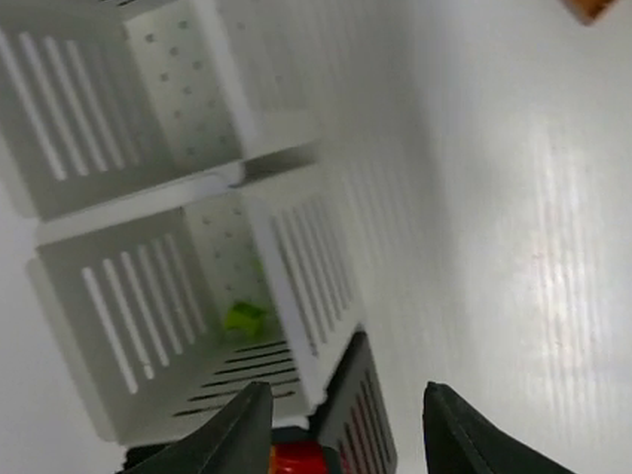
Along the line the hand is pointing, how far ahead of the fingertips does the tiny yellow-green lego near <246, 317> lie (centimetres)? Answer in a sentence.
Ignoring sideways offset, the tiny yellow-green lego near <246, 317> is ahead of the fingertips along the approach axis by 10.1 cm.
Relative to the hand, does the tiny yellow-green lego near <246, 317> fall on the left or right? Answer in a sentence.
To center on the tiny yellow-green lego near <246, 317>, the arm must translate left.
